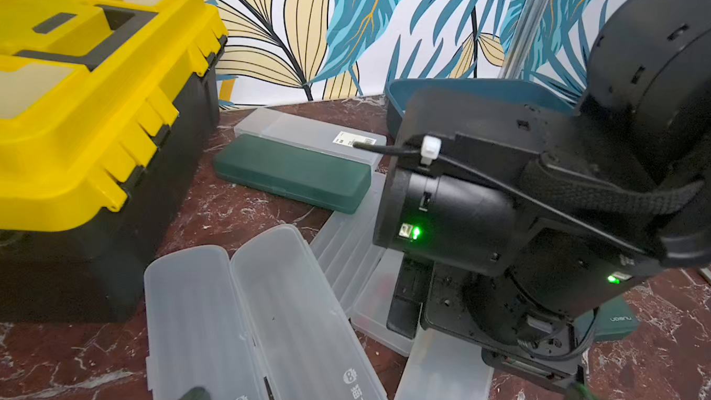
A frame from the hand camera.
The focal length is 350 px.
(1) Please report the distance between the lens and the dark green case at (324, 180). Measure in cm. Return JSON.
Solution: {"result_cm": 43.1}
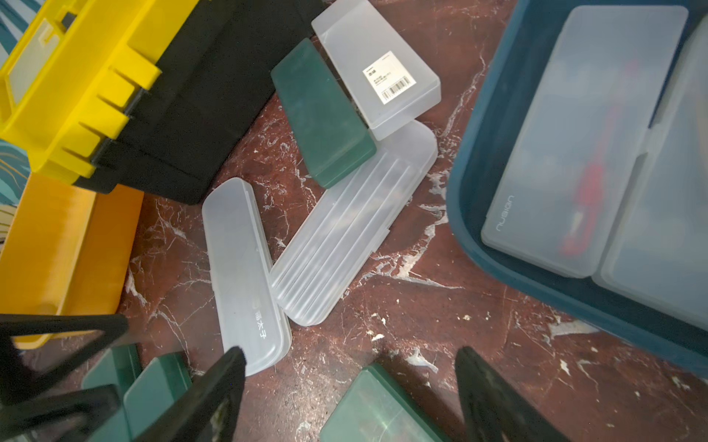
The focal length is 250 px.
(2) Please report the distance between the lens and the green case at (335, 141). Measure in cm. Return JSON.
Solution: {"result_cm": 24.4}
